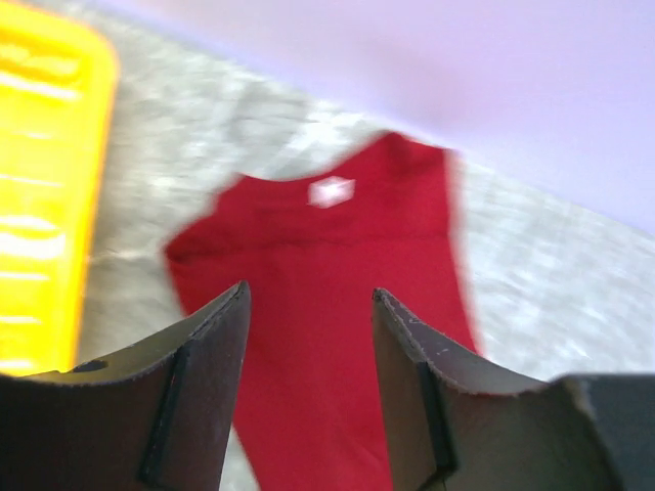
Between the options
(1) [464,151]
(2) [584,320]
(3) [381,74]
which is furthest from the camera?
(2) [584,320]

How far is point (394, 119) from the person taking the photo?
0.376 m

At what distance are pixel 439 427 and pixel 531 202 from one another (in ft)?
1.654

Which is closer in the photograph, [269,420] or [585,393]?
[585,393]

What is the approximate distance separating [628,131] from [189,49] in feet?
1.169

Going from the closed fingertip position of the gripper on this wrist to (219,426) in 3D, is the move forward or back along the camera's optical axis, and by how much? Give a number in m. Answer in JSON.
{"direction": "back", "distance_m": 0.038}

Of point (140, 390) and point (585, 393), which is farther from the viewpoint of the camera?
point (140, 390)

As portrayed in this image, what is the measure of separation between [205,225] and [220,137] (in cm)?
6.8

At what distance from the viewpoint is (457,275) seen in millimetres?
430

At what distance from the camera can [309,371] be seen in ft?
1.086

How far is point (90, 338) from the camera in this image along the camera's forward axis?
10.28 inches

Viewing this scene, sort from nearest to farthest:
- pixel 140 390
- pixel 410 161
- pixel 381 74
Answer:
pixel 140 390
pixel 381 74
pixel 410 161

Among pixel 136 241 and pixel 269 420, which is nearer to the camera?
pixel 136 241

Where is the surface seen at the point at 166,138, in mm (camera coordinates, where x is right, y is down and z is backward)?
(-114, -78, -285)

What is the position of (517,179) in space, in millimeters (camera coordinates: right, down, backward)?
(232, -83, -484)

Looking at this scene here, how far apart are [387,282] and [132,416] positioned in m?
0.328

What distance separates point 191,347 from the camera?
0.292ft

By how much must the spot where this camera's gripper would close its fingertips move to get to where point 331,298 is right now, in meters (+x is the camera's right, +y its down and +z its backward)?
(0.010, 0.025, -0.197)

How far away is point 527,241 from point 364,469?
0.328 metres

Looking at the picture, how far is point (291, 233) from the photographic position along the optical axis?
0.331 m

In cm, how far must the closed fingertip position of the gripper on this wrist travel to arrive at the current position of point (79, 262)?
15.5

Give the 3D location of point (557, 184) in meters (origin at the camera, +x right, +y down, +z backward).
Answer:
(0.284, -0.078, -0.488)

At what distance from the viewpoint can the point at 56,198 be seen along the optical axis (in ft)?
0.811

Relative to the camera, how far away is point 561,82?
272 millimetres

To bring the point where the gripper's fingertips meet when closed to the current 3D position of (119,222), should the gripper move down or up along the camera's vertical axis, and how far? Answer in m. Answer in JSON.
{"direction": "up", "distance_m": 0.035}

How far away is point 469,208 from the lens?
440mm

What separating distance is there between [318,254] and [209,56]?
0.176 meters
